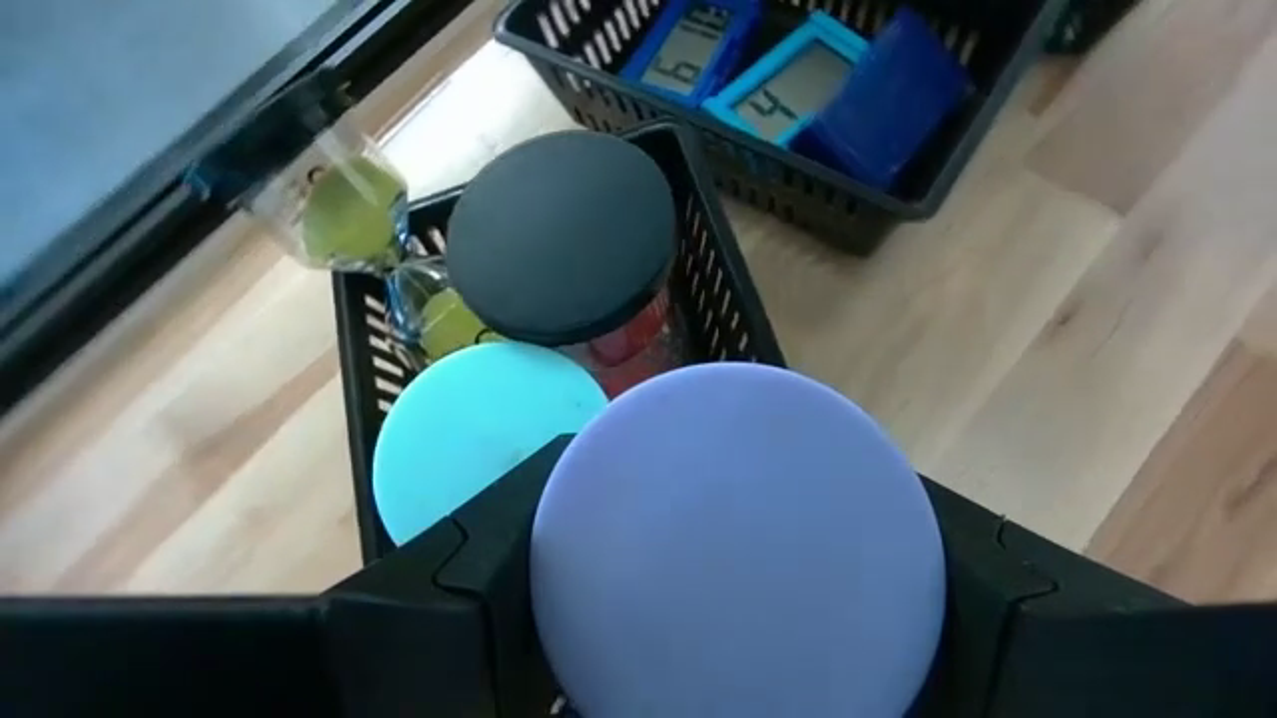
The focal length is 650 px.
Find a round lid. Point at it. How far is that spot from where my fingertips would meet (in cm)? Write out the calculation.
Where the fingertips would meet: pixel (703, 477), depth ≈ 11.0 cm
Round lid: pixel (739, 557), depth ≈ 6.5 cm
Forward = object depth - fingertip depth = 6.5 - 11.0 = -4.5 cm
Right of the fingertips ≈ 0.0 cm
Down from the fingertips ≈ 0.0 cm
Distance = sqrt(forward^2 + right^2 + down^2) = sqrt((-4.5)^2 + 0.0^2 + 0.0^2) = 4.5 cm
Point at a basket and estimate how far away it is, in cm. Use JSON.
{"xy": [711, 286], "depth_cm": 18.4}
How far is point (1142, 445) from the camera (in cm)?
19.0
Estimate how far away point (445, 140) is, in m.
0.268
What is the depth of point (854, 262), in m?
0.224
